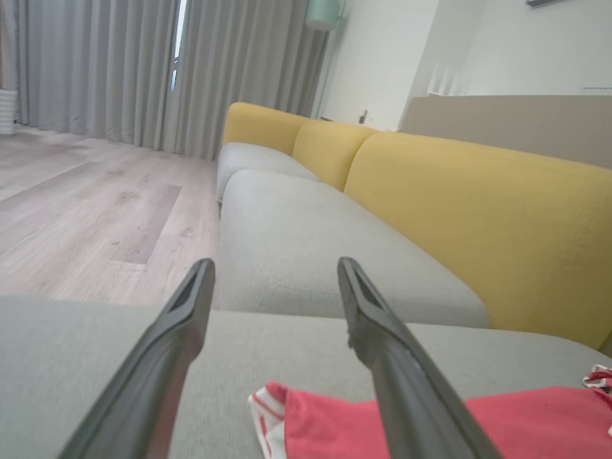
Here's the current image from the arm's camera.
1. Which one is closer up, the spot at [285, 346] or the spot at [527, 189]?
The spot at [285, 346].
2. Tell me how far it is between the spot at [131, 174] and the spot at [561, 211].
2.30 m.
3. What depth would a depth sensor at the camera report for the spot at [335, 49]?
3.07 m.
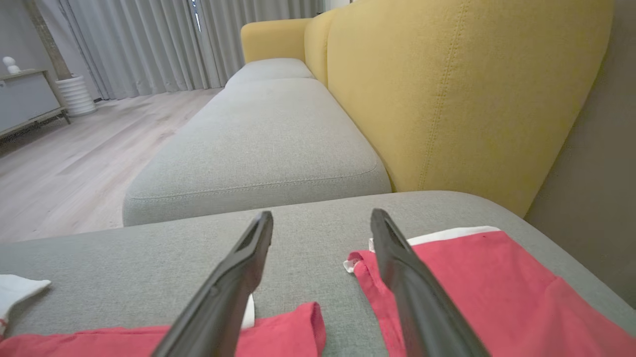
4. Which one is closer up, the spot at [412, 308] or the spot at [200, 46]?
The spot at [412, 308].
5. Tell me how far it is between the spot at [412, 308] and the spot at [514, 88].
0.45 m.
6. What depth would a depth sensor at the camera report for the spot at [64, 51]?
2.49 m.
